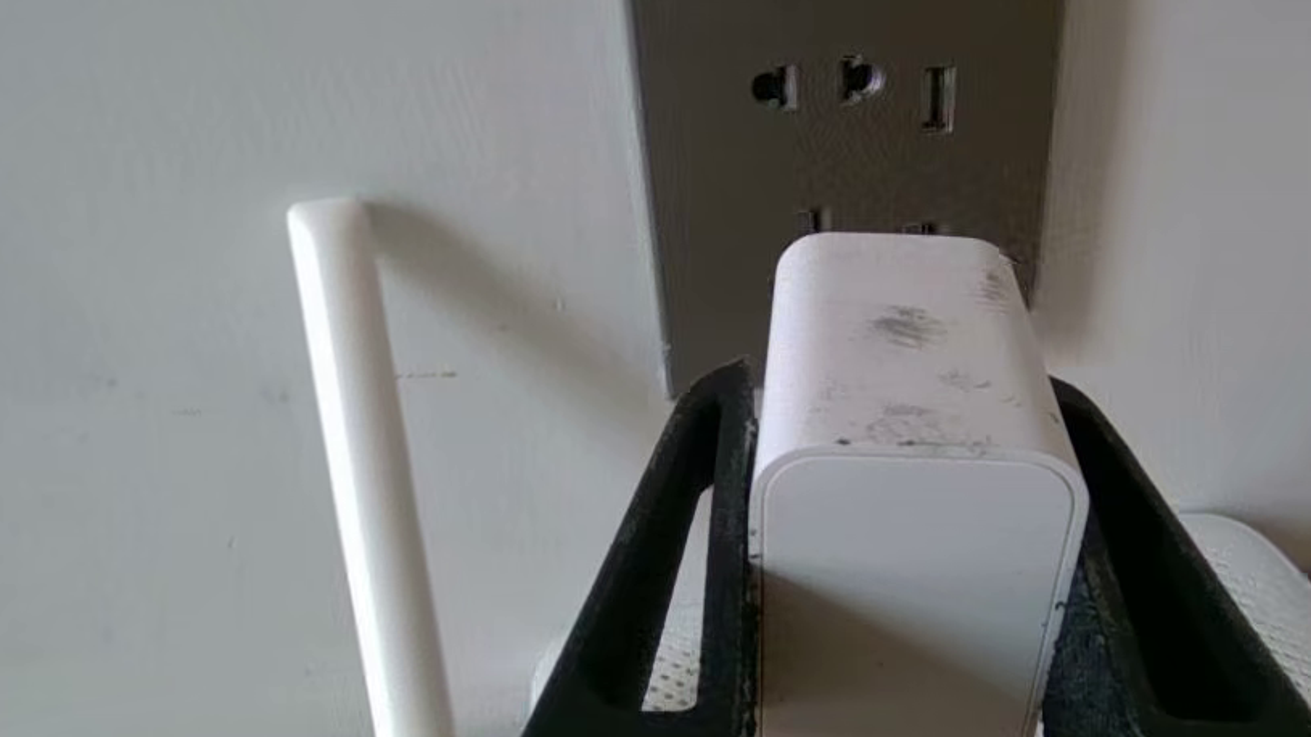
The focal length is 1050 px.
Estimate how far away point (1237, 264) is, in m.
0.261
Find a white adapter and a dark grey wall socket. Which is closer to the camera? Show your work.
White adapter: pixel (914, 527), depth ~ 9.4 cm
Dark grey wall socket: pixel (840, 78), depth ~ 20.4 cm
Depths: 9.4 < 20.4
Closer to the camera: white adapter
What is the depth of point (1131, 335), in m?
0.265
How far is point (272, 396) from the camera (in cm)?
21.9
